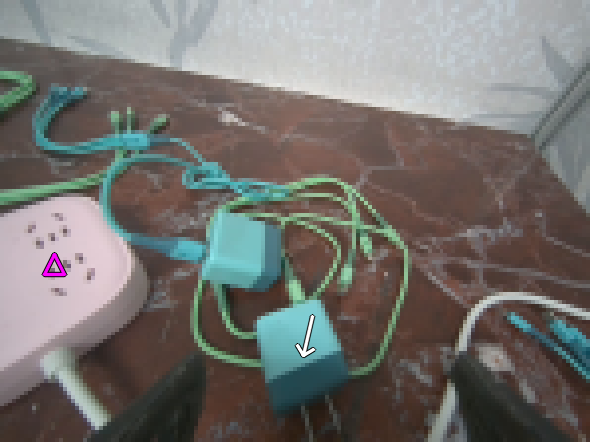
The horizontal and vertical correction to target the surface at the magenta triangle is fifteen centimetres left and zero centimetres up.
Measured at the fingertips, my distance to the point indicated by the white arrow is four centimetres.
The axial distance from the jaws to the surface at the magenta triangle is six centimetres.
